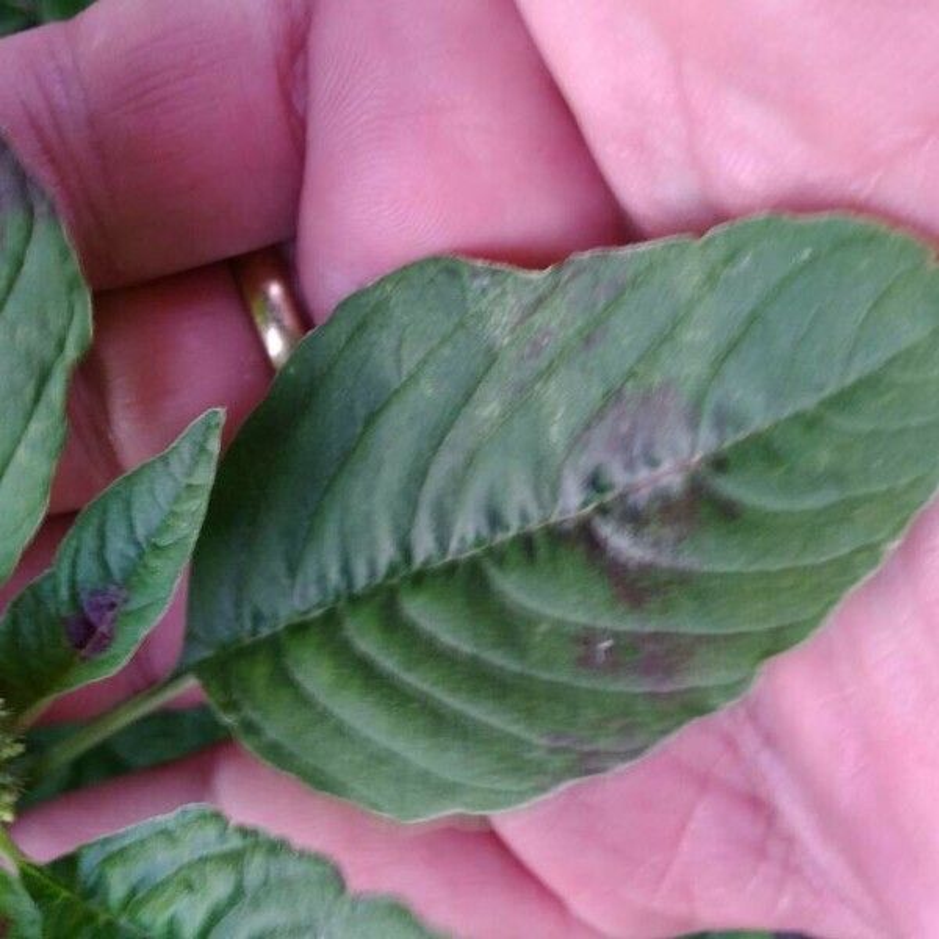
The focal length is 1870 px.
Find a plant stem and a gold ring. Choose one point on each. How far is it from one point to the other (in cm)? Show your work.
Plant stem: at (111, 723), depth ≈ 18.0 cm
Gold ring: at (271, 302), depth ≈ 22.1 cm
Gap in the image plane ≈ 4.6 cm
Depth gap = 22.1 − 18.0 = 4.1 cm
Straight-line distance = √(gap in the image plane² + depth gap²) = √(4.6² + 4.1²) = 6.2 cm
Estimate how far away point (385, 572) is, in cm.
16.9
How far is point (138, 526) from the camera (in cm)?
16.2
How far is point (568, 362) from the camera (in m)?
0.16
